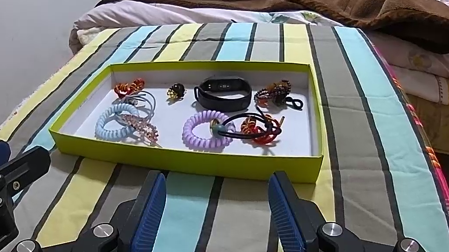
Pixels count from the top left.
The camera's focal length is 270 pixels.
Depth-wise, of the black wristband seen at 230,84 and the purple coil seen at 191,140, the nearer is the purple coil.
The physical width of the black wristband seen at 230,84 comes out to 7.0 centimetres.
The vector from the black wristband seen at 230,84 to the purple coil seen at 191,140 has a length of 9.8 centimetres.
